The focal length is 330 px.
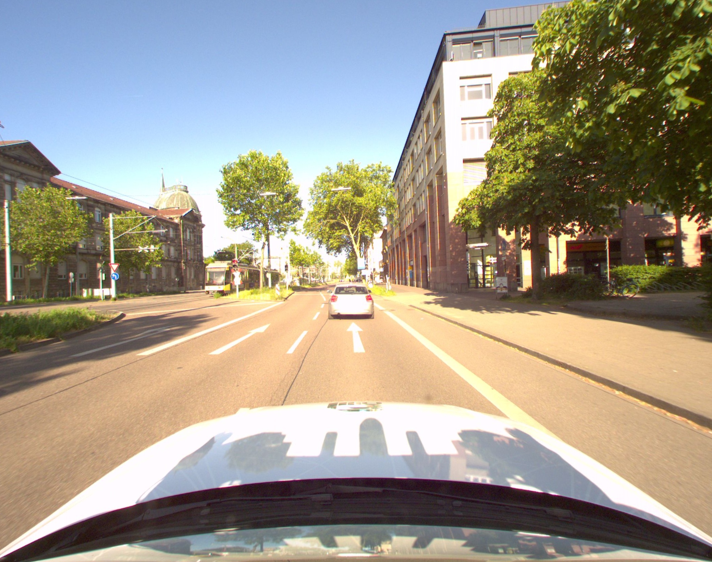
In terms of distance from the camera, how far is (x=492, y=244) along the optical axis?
3129cm

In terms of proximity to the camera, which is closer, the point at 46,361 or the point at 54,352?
the point at 46,361

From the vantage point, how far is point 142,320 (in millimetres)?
13262

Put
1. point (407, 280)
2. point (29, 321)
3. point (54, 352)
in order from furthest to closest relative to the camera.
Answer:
1. point (407, 280)
2. point (29, 321)
3. point (54, 352)

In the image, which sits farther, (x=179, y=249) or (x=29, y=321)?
(x=179, y=249)

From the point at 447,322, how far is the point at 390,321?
2.01m

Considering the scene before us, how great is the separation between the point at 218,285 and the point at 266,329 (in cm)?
2278

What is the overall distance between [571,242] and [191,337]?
30316 mm

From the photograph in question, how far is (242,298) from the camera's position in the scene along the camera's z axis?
2517 cm

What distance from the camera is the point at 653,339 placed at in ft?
22.3

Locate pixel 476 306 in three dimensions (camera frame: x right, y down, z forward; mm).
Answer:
(5446, 1141, 15151)

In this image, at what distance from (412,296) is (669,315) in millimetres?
17308

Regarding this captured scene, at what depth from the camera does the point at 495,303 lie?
1605 centimetres

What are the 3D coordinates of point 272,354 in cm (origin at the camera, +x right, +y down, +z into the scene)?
(-170, 148, 677)

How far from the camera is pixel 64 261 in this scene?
46.3 meters

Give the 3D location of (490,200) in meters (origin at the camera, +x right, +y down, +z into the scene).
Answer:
(5.87, -3.49, 14.54)

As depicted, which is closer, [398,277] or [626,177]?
[626,177]

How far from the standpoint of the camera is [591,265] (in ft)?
102

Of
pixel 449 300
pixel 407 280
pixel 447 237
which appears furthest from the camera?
pixel 407 280

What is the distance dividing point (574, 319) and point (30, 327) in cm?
1493

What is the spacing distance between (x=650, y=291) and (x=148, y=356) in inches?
890

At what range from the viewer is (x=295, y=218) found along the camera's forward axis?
1204 inches

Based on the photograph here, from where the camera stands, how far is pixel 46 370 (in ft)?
19.1
